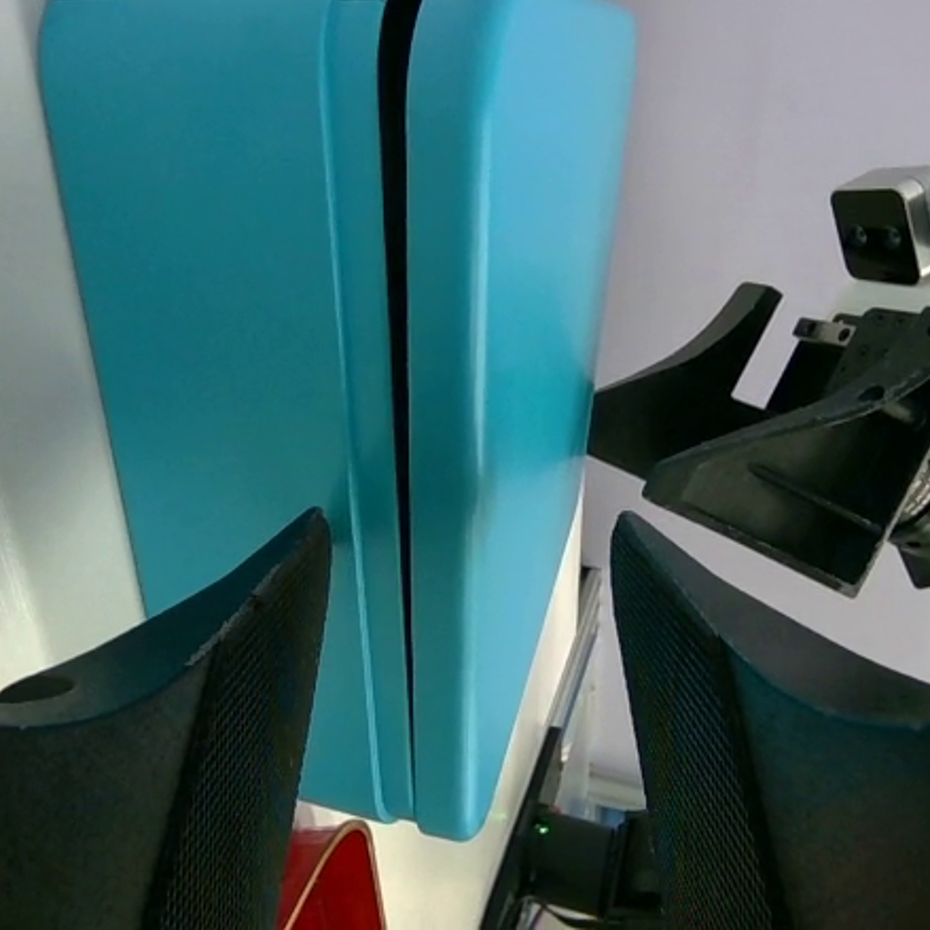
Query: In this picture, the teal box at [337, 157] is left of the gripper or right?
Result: Should be left.
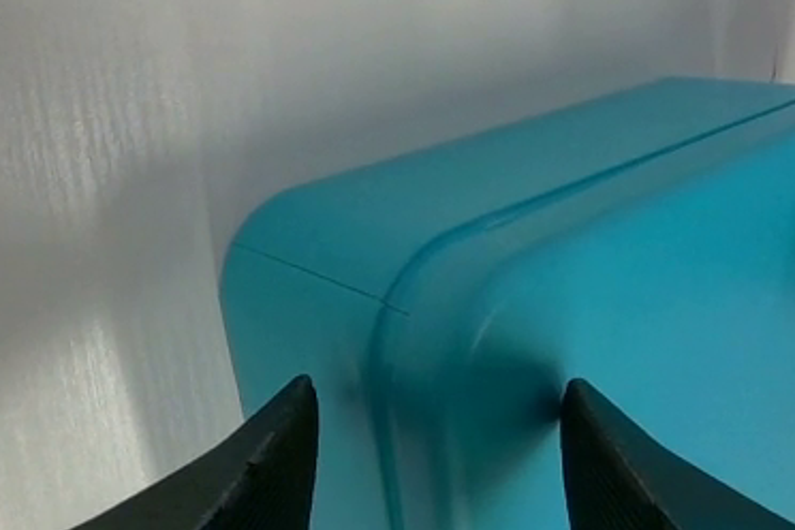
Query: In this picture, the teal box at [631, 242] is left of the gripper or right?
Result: Should be right.
